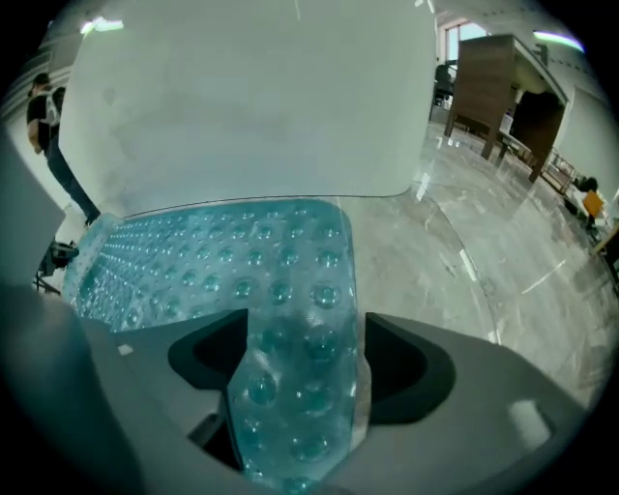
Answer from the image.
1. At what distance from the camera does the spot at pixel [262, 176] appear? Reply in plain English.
22.3 cm, roughly.
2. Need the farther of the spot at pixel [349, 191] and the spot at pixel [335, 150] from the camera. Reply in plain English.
The spot at pixel [349, 191], by depth.
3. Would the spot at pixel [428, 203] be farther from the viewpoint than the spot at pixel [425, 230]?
yep
